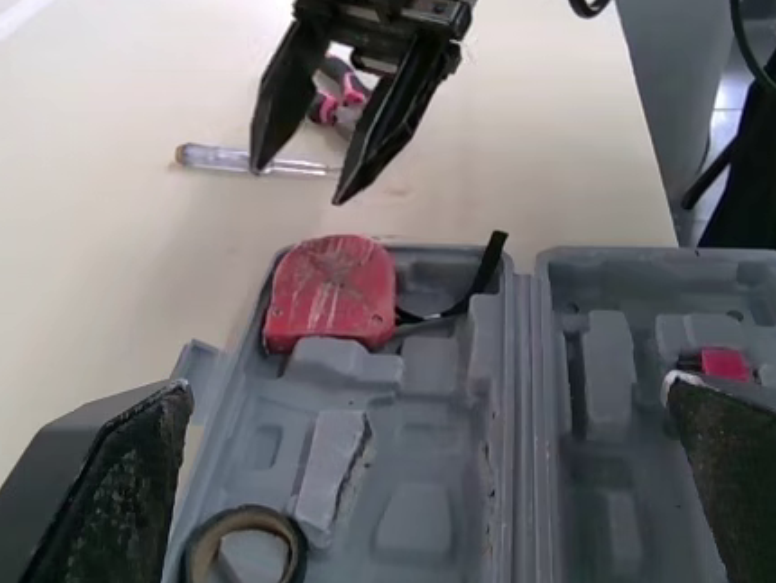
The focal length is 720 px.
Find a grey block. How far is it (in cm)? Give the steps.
Pixel: (340, 437)
Opposite edges: (303, 470), (347, 481)
Size in the image = √((347 − 303)² + (481 − 470)²) = 45 px
Physical size ≈ 1.7 cm
Distance from the camera = focal length × physical size / size in the image = 720 × 1.7 / 45 = 27.2 cm
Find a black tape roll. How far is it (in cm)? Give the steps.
Pixel: (201, 551)
Opposite edges: (181, 580), (306, 542)
Size in the image = √((306 − 181)² + (580 − 542)²) = 131 px
Physical size ≈ 4.5 cm
Distance from the camera = focal length × physical size / size in the image = 720 × 4.5 / 131 = 24.7 cm
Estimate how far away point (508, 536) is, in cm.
23.9
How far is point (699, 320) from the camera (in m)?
0.304
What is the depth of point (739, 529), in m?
0.085
